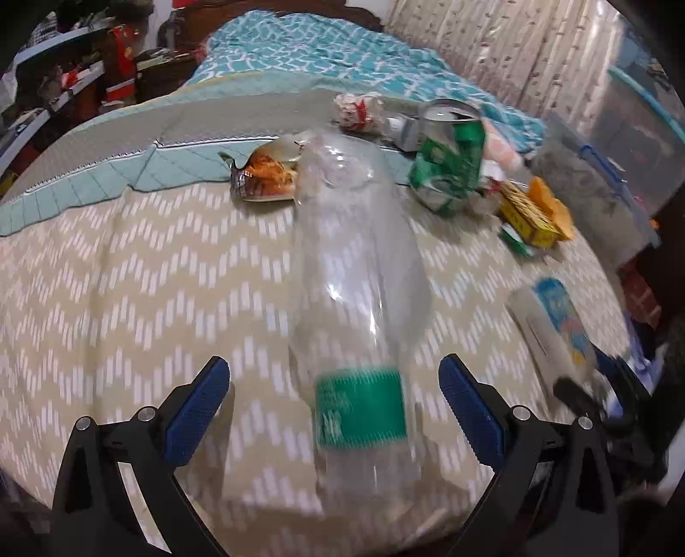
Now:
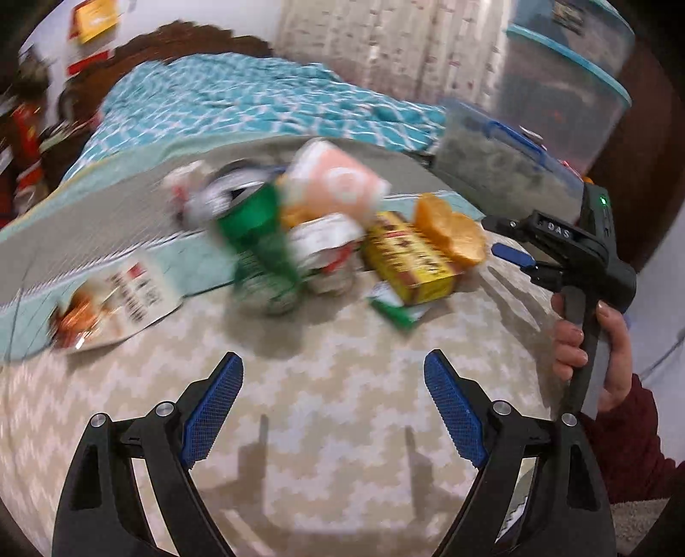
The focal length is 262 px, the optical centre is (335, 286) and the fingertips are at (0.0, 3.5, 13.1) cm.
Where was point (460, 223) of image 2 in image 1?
[558, 206]
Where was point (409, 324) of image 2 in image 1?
[524, 257]
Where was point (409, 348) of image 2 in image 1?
[523, 273]
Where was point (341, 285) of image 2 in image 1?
[486, 212]
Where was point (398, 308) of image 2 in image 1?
[519, 243]
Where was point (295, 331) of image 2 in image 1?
[453, 230]
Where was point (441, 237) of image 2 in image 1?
[548, 208]
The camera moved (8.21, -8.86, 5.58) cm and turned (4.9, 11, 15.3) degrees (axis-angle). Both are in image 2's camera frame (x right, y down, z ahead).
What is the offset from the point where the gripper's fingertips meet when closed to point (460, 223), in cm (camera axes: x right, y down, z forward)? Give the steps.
In image 1: (558, 206)
Lens distortion: too large to triangulate
Depth ≈ 25.8 cm
Right of the camera ≈ 13.6 cm
Down from the camera ≈ -6.9 cm
From the fingertips = (right, down, depth) - fingertips = (13.6, -6.9, 25.8) - (0.0, 3.5, 13.1) = (13.6, -10.4, 12.7) cm
Between the fingers? no
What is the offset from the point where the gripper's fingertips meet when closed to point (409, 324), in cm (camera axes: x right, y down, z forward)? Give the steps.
In image 1: (524, 257)
Lens distortion: too large to triangulate
Depth ≈ 20.6 cm
Right of the camera ≈ 6.0 cm
Down from the camera ≈ 3.1 cm
From the fingertips = (right, down, depth) - fingertips = (6.0, 3.1, 20.6) - (0.0, 3.5, 13.1) = (6.0, -0.4, 7.5) cm
Between the fingers? no
